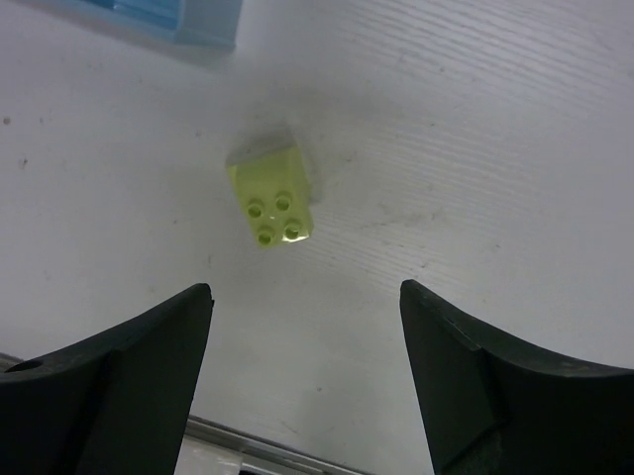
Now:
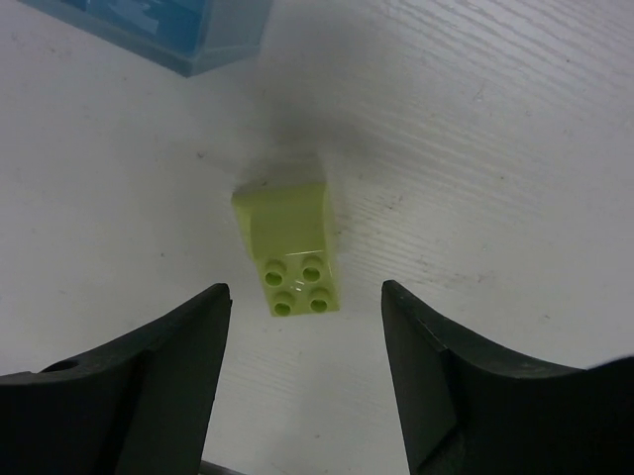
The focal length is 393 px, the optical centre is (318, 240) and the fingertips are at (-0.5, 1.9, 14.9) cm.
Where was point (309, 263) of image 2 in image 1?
[280, 196]
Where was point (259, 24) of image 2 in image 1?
[230, 25]
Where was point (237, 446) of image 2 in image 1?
[248, 406]
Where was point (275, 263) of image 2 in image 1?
[256, 201]
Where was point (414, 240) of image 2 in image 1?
[372, 188]
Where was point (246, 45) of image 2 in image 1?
[222, 38]
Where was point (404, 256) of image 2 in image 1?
[365, 202]
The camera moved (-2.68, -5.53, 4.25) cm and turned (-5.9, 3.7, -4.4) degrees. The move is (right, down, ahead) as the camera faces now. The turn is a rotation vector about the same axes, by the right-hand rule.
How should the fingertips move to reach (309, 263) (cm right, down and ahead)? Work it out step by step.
Same point in image 1: (280, 196)
Lens distortion: small
Corrected for the turn = (280, 196) rotated by (5.9, -3.7, 4.4) degrees = (258, 150)
Parallax in y = 150 - 263 = -113 px
Pixels from centre = 150 - 240 = -90 px
Depth = (focal length × move down - pixels from centre × move ahead) / parallax = (393 × (-5.53) - (-90) × 4.25) / (-113) = (-2173.29 - (-382.5)) / (-113) = -1790.79 / (-113) = 15.8 cm
Right of the camera = (x - centre x) × depth / focal length = (309 - 318) × 15.8 / 393 = -0.4 cm
Down from the camera = (y - centre y) × depth / focal length = (263 - 240) × 15.8 / 393 = 0.9 cm
Offset = (right, down, depth) - fingertips = (-0.4, 0.9, 15.8) - (-0.5, 1.9, 14.9) = (0.1, -1.0, 0.9) cm
Would the fingertips close on that exact spot? maybe
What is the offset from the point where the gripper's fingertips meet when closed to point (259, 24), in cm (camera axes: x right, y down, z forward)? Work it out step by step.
Same point in image 1: (230, 25)
Lens distortion: small
Corrected for the turn = (230, 25) rotated by (5.9, -3.7, 4.4) degrees = (216, -43)
Parallax in y = -43 - 24 = -67 px
Pixels from centre = -43 - 240 = -283 px
Depth = (focal length × move down - pixels from centre × move ahead) / parallax = (393 × (-5.53) - (-283) × 4.25) / (-67) = (-2173.29 - (-1202.75)) / (-67) = -970.54 / (-67) = 14.5 cm
Right of the camera = (x - centre x) × depth / focal length = (259 - 318) × 14.5 / 393 = -2.2 cm
Down from the camera = (y - centre y) × depth / focal length = (24 - 240) × 14.5 / 393 = -8.0 cm
Offset = (right, down, depth) - fingertips = (-2.2, -8.0, 14.5) - (-0.5, 1.9, 14.9) = (-1.7, -9.9, -0.4) cm
Would the fingertips close on that exact spot? no
